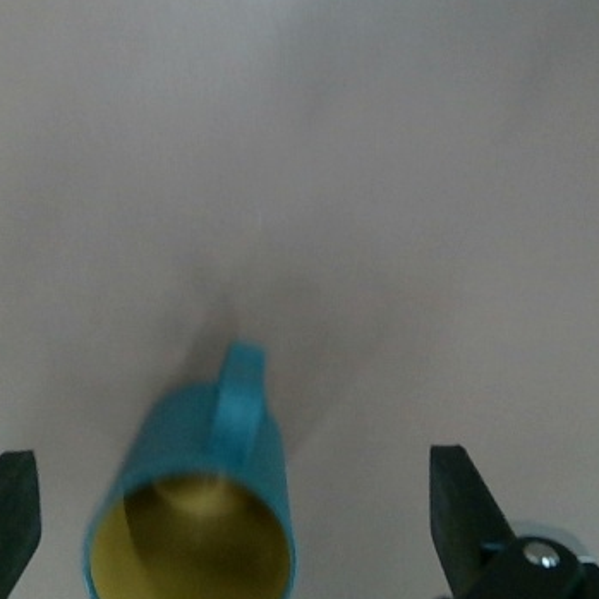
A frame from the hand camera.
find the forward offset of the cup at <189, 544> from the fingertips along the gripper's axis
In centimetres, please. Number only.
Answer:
13.5
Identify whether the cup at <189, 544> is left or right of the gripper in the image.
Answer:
left
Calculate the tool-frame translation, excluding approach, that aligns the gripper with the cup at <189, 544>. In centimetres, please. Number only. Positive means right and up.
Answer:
-3.0, -11.0
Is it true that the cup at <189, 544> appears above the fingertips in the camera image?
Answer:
no
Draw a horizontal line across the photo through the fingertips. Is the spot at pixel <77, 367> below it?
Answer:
no
